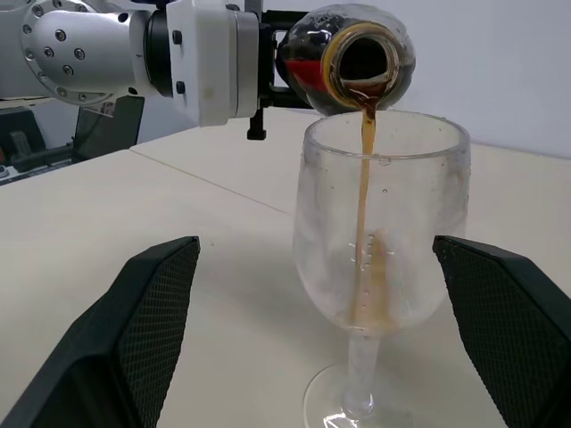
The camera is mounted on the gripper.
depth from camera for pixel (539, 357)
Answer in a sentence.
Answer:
The picture puts pixel (539, 357) at a depth of 6.2 cm.
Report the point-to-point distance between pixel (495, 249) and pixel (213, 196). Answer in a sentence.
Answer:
Taking depth into account, pixel (495, 249) and pixel (213, 196) are 43.3 cm apart.
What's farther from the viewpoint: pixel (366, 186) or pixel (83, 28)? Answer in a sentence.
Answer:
Out of pixel (366, 186) and pixel (83, 28), the one further from the camera is pixel (83, 28).
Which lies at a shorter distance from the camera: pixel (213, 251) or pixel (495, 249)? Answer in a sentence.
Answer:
Between pixel (495, 249) and pixel (213, 251), the nearer to the camera turns out to be pixel (495, 249).
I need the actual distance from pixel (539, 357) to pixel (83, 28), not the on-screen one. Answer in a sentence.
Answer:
From pixel (539, 357) to pixel (83, 28) it is 23.7 cm.
